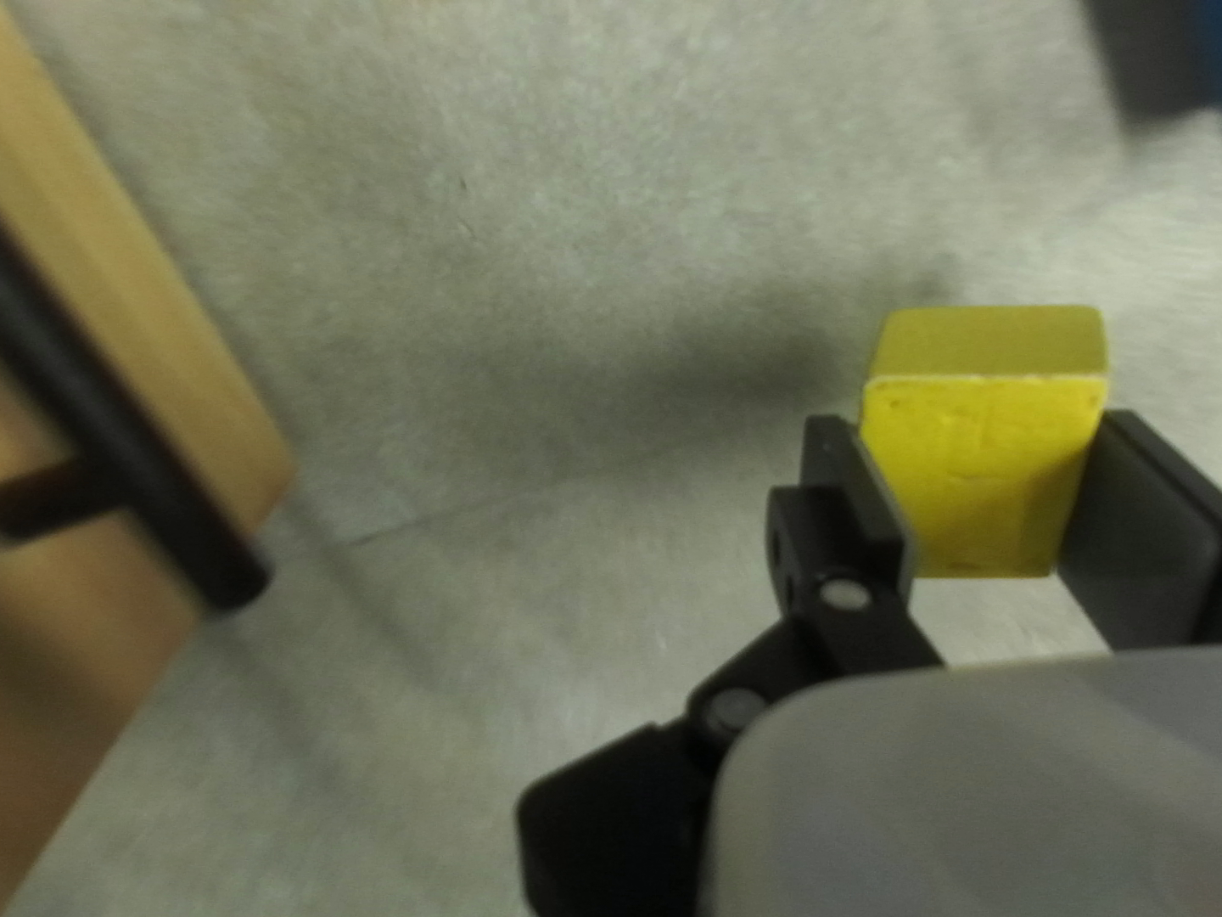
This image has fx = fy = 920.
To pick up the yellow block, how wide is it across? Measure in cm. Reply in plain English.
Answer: It's about 3.5 centimeters across.
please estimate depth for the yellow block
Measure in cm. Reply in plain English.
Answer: About 14.5 centimeters from the camera.
